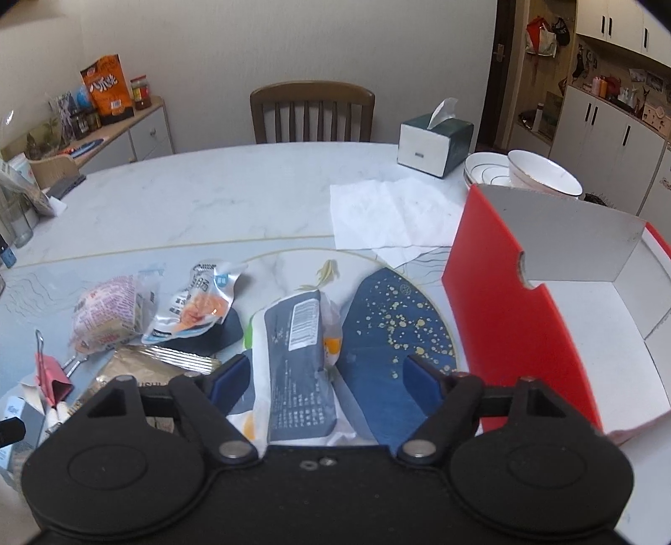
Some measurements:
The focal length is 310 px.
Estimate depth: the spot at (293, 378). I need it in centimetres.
About 15.9 cm.
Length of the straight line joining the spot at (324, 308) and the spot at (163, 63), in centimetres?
My estimate is 122.6 cm.
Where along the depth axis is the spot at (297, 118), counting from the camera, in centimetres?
Around 105.9 cm.
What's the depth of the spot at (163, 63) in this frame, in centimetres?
Roughly 82.0 cm from the viewpoint.
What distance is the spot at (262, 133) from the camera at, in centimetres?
Estimated at 106.8 cm.
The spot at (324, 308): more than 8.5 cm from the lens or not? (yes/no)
Yes.
